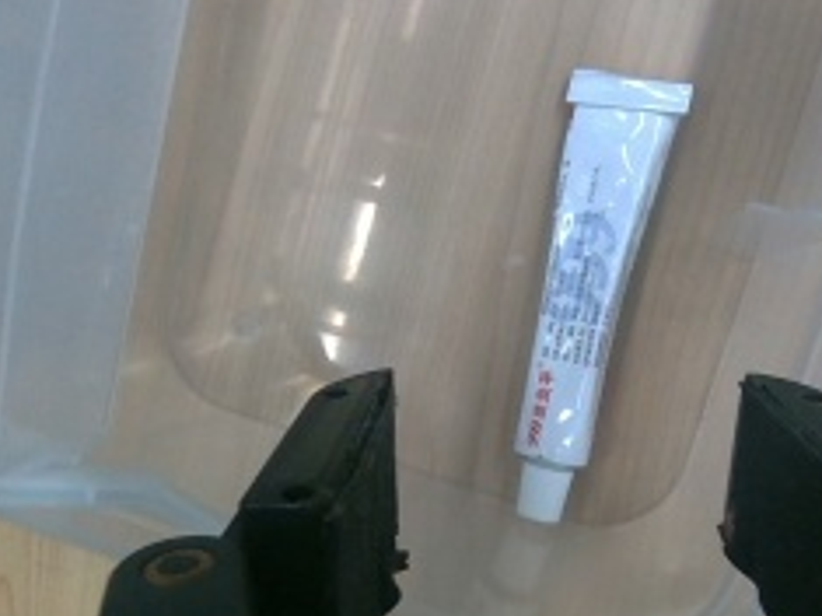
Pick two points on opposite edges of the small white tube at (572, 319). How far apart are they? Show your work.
Actual size ≈ 13.2 cm
Edges: (523, 517), (633, 79)
Apparent size = sqrt((633 - 523)^2 + (517 - 79)^2) = 452 px
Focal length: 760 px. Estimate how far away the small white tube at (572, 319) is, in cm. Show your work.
Distance = focal length * actual size / apparent size = 760 * 13.2 / 452 = 22.2 cm
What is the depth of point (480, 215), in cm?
23.1
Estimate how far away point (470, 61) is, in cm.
22.5
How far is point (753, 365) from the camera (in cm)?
22.6
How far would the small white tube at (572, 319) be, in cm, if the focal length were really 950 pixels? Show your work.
Distance = focal length * actual size / apparent size = 950 * 13.2 / 452 = 27.7 cm
